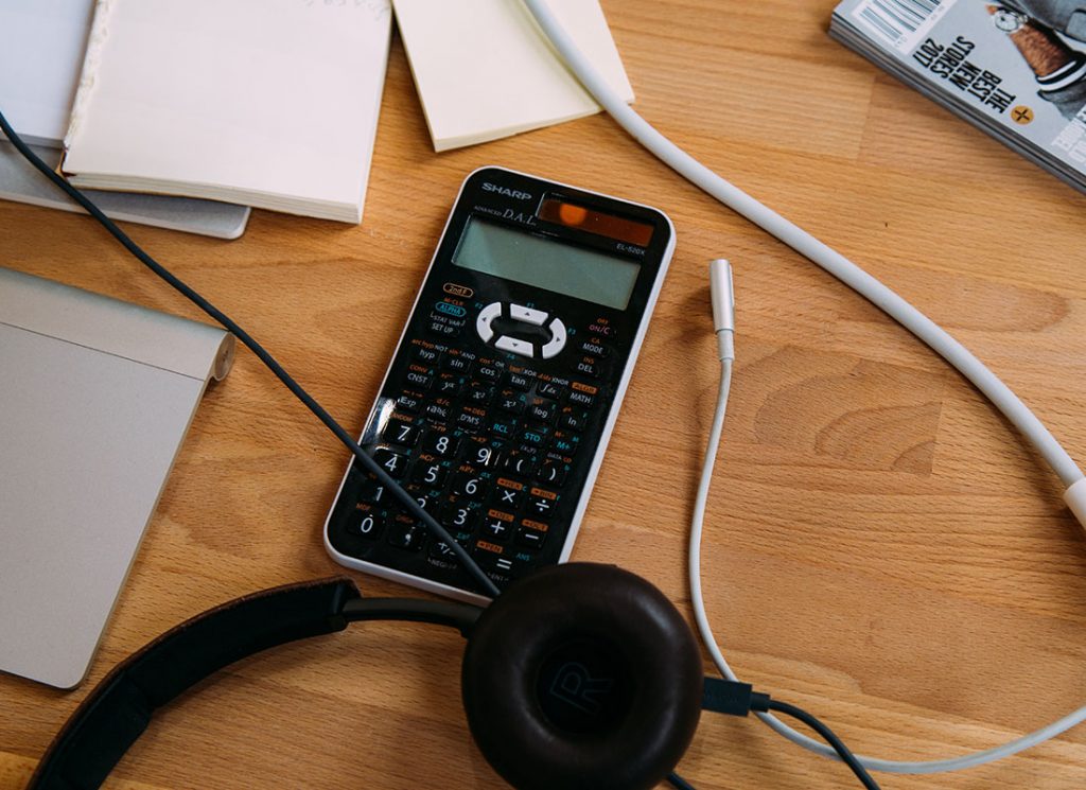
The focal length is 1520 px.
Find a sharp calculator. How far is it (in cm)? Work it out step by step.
Location: (504, 382)
Opposite edges: (413, 584), (592, 193)
Size in the image = √((592 − 413)² + (584 − 193)²) = 430 px
True size ≈ 15.7 cm
Depth = focal length × true size / size in the image = 1520 × 15.7 / 430 = 55.5 cm
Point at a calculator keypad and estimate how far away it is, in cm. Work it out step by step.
Location: (472, 463)
Opposite edges: (374, 559), (577, 379)
Size in the image = √((577 − 374)² + (559 − 379)²) = 271 px
True size ≈ 9.7 cm
Depth = focal length × true size / size in the image = 1520 × 9.7 / 271 = 54.4 cm
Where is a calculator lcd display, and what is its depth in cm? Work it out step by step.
Location: (546, 264)
Opposite edges: (461, 242), (633, 285)
Size in the image = √((633 − 461)² + (285 − 242)²) = 177 px
True size ≈ 6.7 cm
Depth = focal length × true size / size in the image = 1520 × 6.7 / 177 = 57.5 cm
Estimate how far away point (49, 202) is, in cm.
59.5
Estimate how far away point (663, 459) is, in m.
0.553
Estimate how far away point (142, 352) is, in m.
0.557
